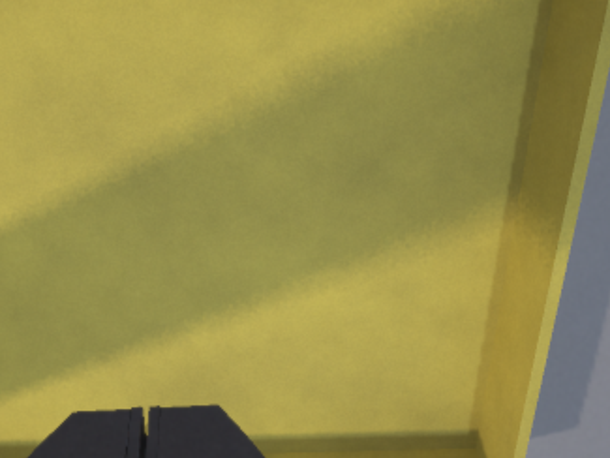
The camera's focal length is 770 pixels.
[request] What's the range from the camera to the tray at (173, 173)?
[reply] about 24.9 centimetres
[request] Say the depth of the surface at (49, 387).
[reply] about 28.4 centimetres
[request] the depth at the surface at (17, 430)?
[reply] about 29.3 centimetres
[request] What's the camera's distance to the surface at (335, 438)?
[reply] about 31.0 centimetres
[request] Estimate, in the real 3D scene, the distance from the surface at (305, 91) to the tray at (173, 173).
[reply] about 5.0 centimetres
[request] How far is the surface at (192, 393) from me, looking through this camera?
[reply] about 29.2 centimetres
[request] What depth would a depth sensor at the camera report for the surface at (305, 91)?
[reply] about 24.2 centimetres
